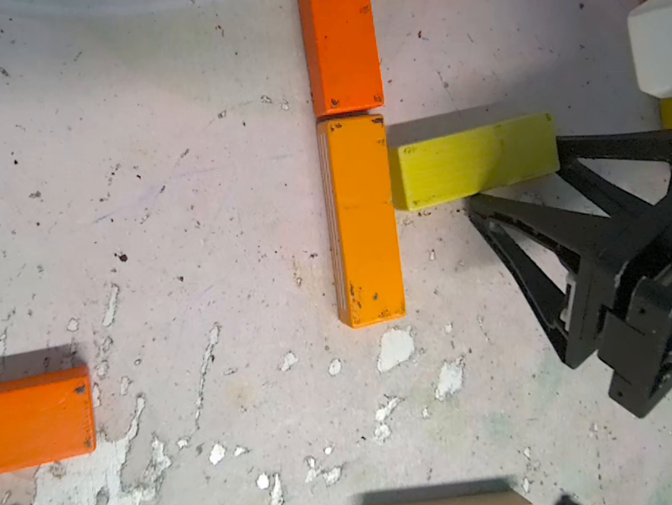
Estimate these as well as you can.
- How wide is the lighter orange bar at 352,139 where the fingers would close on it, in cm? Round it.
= 3
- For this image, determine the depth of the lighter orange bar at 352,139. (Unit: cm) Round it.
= 25
